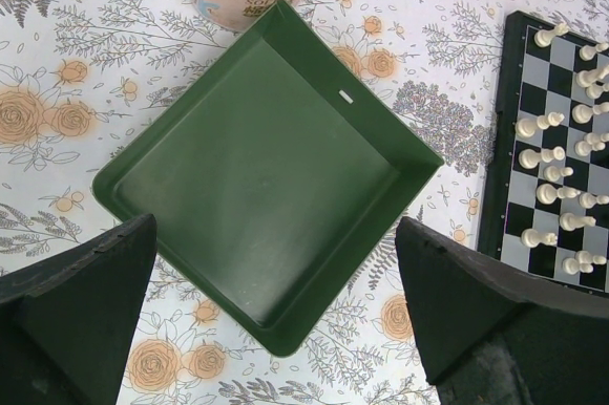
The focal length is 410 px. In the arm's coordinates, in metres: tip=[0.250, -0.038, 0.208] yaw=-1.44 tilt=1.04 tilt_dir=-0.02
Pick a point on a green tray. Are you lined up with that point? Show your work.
Green tray: pixel (273, 176)
Where the gripper would land if lowered vertically: (217, 228)
Gap right in the picture ≈ 0.046 m
Gap up in the picture ≈ 0.044 m
Picture right, in the arm's axes = (cos(yaw), sin(yaw)) = (cos(-1.44), sin(-1.44)) = (0.130, -0.991)
Picture up, in the arm's axes = (-sin(yaw), cos(yaw)) = (0.991, 0.130)
Move = gap right · picture right + gap up · picture up = 0.046 · (0.130, -0.991) + 0.044 · (0.991, 0.130) = (0.050, -0.040) m
Target = tip + move = (0.250, -0.038) + (0.050, -0.040) = (0.300, -0.078) m
Distance to move = √(0.050² + (-0.040)²) = 0.064 m
Lined up (within 0.02 m)? 0.064 ≥ 0.02, so no
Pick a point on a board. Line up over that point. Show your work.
Board: pixel (537, 85)
Where the gripper would land if lowered vertically: (217, 228)
Gap right in the picture ≈ 0.321 m
Gap up in the picture ≈ 0.150 m
Picture right, in the arm's axes = (cos(yaw), sin(yaw)) = (cos(-1.44), sin(-1.44)) = (0.130, -0.991)
Picture up, in the arm's axes = (-sin(yaw), cos(yaw)) = (0.991, 0.130)
Move = gap right · picture right + gap up · picture up = 0.321 · (0.130, -0.991) + 0.150 · (0.991, 0.130) = (0.190, -0.299) m
Target = tip + move = (0.250, -0.038) + (0.190, -0.299) = (0.440, -0.337) m
Distance to move = √(0.190² + (-0.299)²) = 0.354 m
Lined up before moving (within 0.02 m)? 0.354 ≥ 0.02, so no
